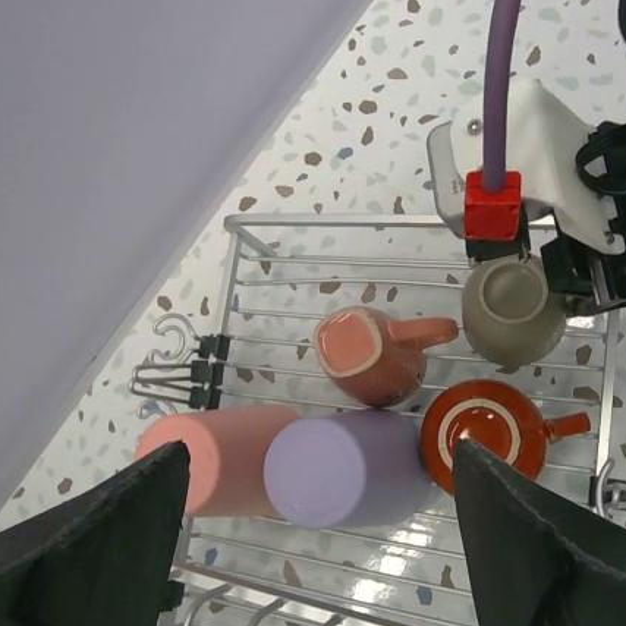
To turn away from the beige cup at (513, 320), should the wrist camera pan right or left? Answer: left
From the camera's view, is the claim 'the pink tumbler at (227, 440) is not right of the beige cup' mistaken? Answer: no
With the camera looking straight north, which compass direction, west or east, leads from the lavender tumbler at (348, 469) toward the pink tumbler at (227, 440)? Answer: west
